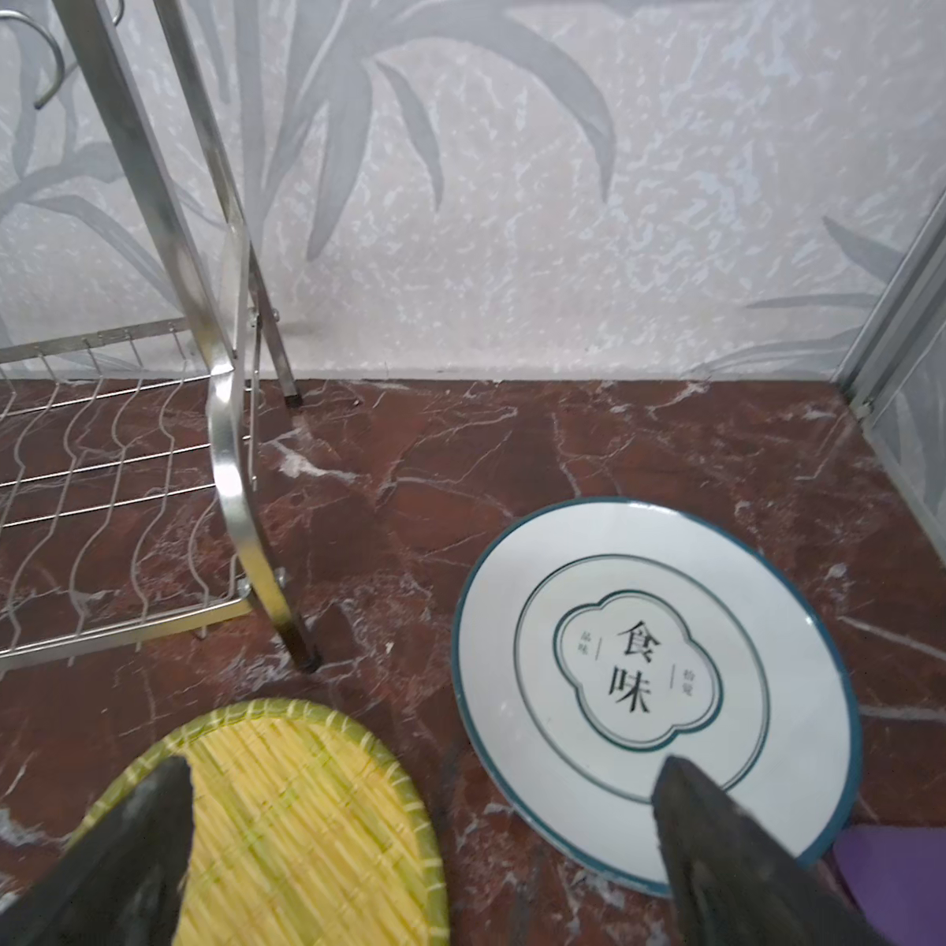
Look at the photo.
1. Figure out the distance from the fingertips to the yellow ribbed plate at (303, 819). Measure in millimetres.
Looks like 205 mm.
2. Figure out the distance from the fingertips to the white motif plate at (654, 689). Measure in millimetres.
Looks like 243 mm.
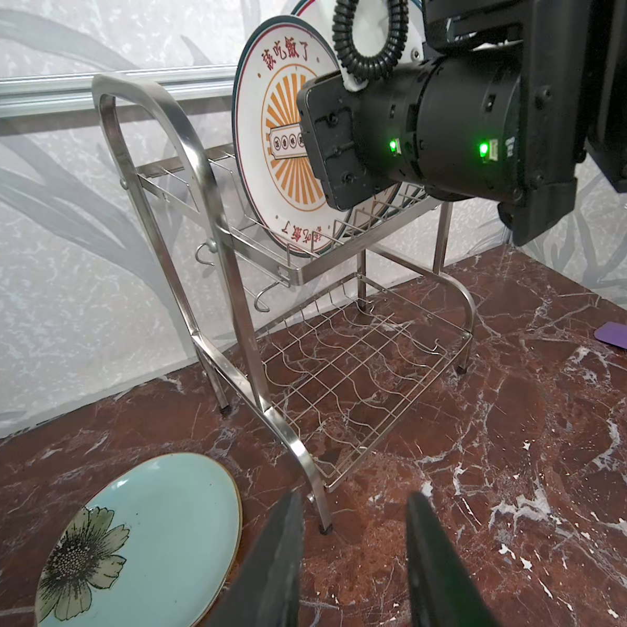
3. Figure out the distance from the fingertips to the dish rack at (192, 158). Measure in millimetres.
Looks like 209 mm.
4. Figure out the distance from the fingertips to the celadon plate at (152, 521). Measure in millimetres.
Looks like 440 mm.
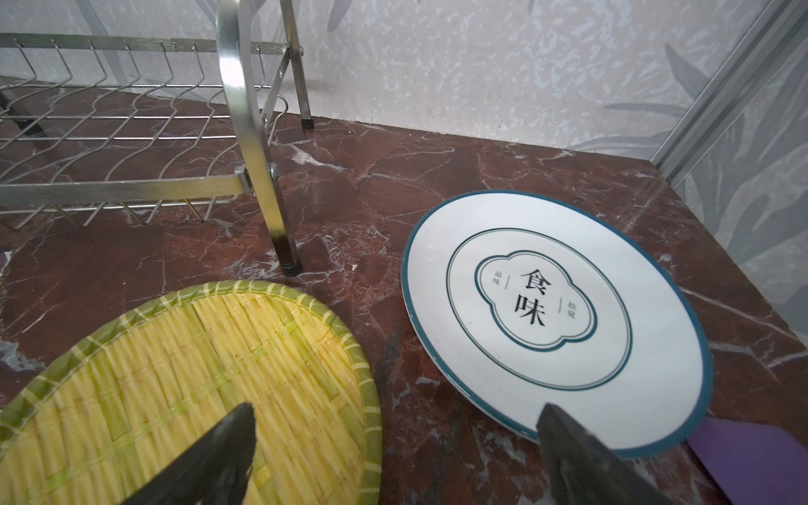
5. Figure out the distance from the fingertips to the yellow woven plate at (196, 371). Measure in millimetres.
Looks like 135 mm.
6. Figure out the distance from the fingertips to the white plate at (560, 306). Measure in millimetres.
Looks like 173 mm.
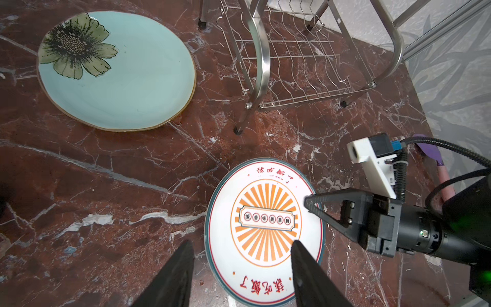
7. Figure out the distance from the fingertips to the flower at (73, 45). Measure in millimetres.
Looks like 356 mm.
